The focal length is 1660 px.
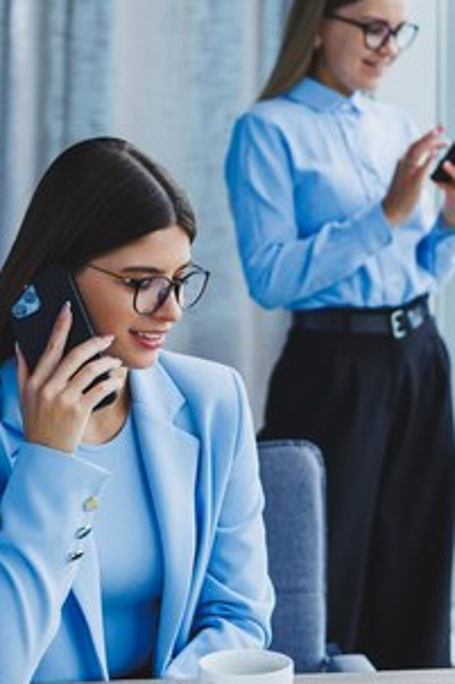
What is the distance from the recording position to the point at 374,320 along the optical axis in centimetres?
318

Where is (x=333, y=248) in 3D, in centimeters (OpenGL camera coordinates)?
(19, 17, -305)

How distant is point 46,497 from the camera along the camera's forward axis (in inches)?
68.6

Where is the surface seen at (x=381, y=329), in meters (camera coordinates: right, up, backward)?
(0.29, 0.02, -3.18)

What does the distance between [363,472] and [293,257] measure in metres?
0.44

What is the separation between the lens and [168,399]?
198 centimetres

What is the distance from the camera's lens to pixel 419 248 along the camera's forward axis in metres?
3.24

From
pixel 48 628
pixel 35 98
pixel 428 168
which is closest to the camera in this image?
pixel 48 628

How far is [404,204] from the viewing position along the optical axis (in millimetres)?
2999

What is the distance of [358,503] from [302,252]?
0.50 metres

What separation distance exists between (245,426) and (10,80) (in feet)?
6.47

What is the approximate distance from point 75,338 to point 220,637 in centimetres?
38

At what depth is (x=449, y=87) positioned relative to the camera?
3878mm

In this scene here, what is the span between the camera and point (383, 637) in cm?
336

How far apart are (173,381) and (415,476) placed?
4.41 feet

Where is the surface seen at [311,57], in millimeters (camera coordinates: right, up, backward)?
(161, 545, -3186)

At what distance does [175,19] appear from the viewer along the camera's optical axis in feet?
12.7

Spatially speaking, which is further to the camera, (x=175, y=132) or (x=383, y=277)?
(x=175, y=132)

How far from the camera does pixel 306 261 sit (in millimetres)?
3078

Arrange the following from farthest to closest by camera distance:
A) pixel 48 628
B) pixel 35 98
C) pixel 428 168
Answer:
pixel 35 98
pixel 428 168
pixel 48 628

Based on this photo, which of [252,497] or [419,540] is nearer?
[252,497]

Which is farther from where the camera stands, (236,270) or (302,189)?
(236,270)

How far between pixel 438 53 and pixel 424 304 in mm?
864
